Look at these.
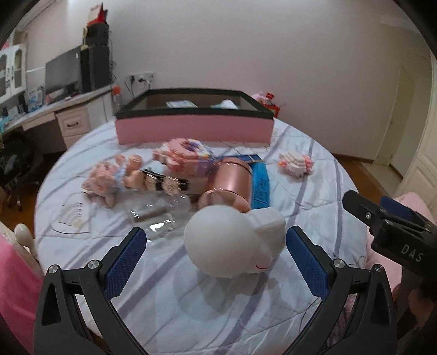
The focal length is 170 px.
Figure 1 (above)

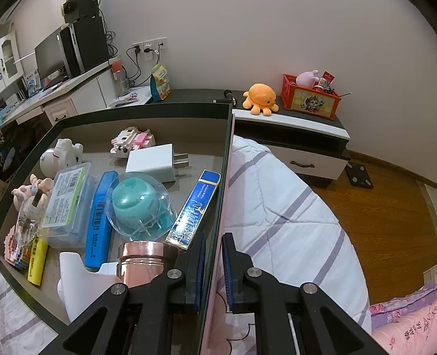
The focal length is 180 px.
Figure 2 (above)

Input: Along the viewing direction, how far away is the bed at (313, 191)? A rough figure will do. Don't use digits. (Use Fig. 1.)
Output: Nineteen centimetres.
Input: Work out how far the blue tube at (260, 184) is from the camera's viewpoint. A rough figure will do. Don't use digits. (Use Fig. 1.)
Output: Eighteen centimetres.
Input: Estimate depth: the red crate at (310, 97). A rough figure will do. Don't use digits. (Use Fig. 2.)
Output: Eighty-six centimetres.
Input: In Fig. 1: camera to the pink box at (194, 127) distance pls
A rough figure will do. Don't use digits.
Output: Twenty-seven centimetres.
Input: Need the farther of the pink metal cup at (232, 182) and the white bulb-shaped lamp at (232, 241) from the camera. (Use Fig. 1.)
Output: The pink metal cup.
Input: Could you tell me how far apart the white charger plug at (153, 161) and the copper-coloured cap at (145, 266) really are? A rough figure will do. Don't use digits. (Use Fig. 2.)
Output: Eleven centimetres.
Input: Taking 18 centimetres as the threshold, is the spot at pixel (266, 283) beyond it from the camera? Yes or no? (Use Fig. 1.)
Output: No.
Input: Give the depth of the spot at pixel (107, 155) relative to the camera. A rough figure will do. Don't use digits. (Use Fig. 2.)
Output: Twenty-two centimetres.
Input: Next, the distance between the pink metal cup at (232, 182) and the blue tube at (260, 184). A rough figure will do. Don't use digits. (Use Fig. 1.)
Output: Six centimetres.
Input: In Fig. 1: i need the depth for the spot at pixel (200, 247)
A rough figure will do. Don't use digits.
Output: Nine centimetres.
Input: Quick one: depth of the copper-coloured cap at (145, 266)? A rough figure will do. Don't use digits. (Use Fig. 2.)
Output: Nine centimetres.
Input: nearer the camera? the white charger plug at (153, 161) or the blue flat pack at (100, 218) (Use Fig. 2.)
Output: The blue flat pack.
